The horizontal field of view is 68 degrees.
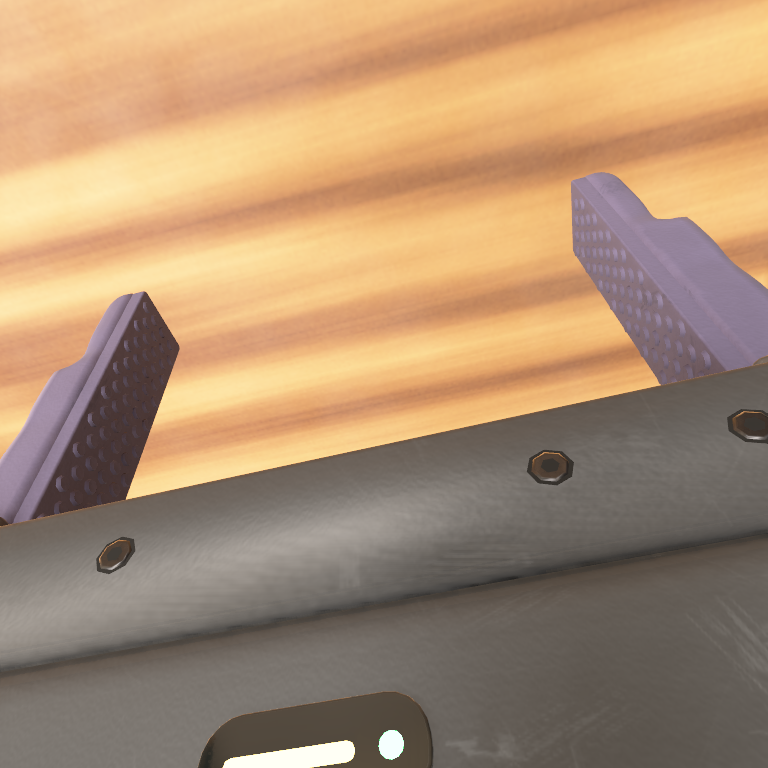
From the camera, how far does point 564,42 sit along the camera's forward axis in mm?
169

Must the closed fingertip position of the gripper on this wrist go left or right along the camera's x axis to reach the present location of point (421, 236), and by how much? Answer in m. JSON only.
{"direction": "right", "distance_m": 0.020}

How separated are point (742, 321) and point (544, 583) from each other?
6.0 cm

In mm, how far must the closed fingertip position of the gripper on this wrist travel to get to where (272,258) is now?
72

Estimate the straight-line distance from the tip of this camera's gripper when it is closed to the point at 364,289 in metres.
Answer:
0.071

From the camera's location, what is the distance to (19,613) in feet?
0.207

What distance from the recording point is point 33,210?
193mm

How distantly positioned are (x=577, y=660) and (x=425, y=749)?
0.045 feet

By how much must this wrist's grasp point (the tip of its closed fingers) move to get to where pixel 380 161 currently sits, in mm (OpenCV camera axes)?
(5, -44, 39)

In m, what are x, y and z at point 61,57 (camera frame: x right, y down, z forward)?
(-0.094, -0.095, 0.165)

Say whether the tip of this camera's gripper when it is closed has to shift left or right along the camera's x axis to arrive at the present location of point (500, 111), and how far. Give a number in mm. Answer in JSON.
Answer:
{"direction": "right", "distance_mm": 44}

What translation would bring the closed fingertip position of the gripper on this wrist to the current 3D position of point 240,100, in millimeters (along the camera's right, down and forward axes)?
(-38, -57, 25)

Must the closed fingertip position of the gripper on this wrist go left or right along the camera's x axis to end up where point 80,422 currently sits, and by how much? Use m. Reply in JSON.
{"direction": "left", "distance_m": 0.053}

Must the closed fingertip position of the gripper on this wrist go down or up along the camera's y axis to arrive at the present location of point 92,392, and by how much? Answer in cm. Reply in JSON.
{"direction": "down", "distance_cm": 3.2}

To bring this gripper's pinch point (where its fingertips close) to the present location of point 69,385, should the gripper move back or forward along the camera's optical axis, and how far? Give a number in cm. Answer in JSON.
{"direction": "back", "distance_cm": 2.9}

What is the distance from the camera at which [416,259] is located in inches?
8.40

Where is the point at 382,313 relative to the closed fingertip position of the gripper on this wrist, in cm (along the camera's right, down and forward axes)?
(0.6, 0.2, 7.9)

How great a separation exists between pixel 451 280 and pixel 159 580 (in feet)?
0.582

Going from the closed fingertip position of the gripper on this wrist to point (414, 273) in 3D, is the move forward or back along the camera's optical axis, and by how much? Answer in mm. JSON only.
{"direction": "forward", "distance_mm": 68}

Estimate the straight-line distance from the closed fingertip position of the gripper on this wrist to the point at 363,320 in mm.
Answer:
81
